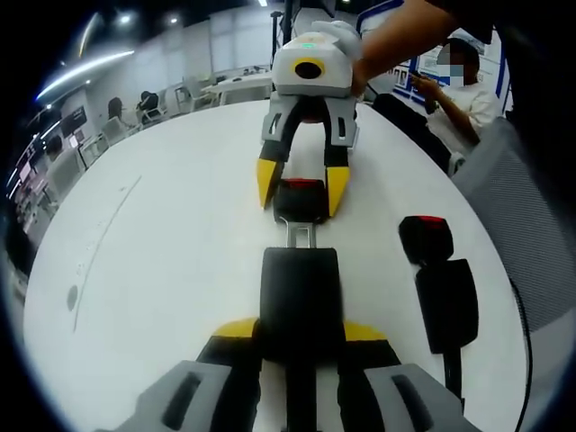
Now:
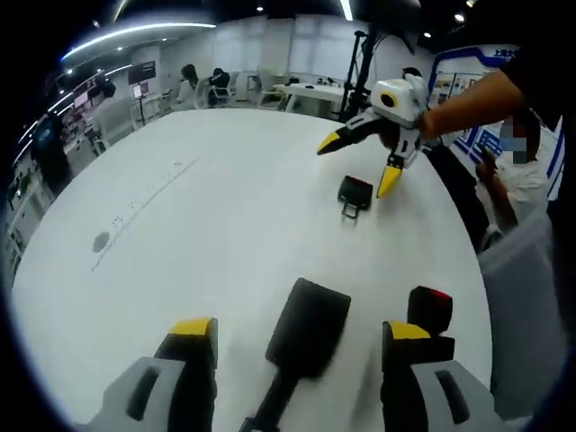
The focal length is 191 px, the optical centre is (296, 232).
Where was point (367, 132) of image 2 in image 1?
moved
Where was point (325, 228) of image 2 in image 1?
hidden
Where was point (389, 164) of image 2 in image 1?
moved
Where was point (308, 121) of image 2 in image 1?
[240, 107]
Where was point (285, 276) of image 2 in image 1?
[256, 255]
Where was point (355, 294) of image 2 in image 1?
[340, 248]
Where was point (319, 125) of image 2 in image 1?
[253, 108]
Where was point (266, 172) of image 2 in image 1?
[207, 163]
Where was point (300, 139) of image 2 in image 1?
[234, 125]
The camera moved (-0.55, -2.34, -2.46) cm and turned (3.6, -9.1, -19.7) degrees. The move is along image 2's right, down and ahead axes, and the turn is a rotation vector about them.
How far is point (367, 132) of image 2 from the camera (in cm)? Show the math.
In image 1: it moved, so can't triangulate
Depth ≈ 26.4 cm
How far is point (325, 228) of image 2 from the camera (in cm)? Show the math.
In image 1: hidden, so can't triangulate
Depth ≈ 24.8 cm
